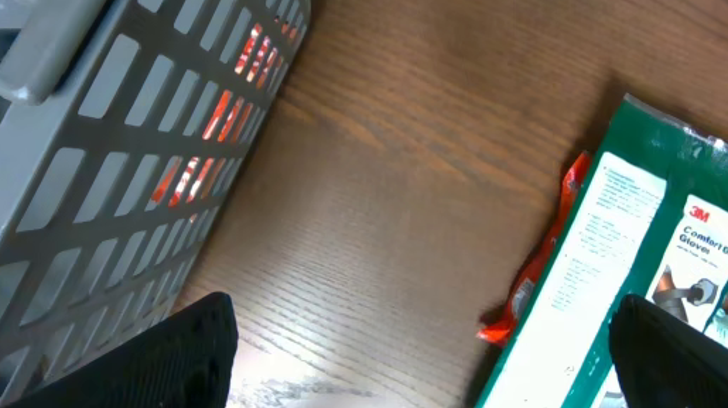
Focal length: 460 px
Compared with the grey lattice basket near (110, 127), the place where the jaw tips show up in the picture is lower.
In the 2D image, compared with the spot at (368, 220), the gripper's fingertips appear lower.
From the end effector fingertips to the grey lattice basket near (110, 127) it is 0.12 m.
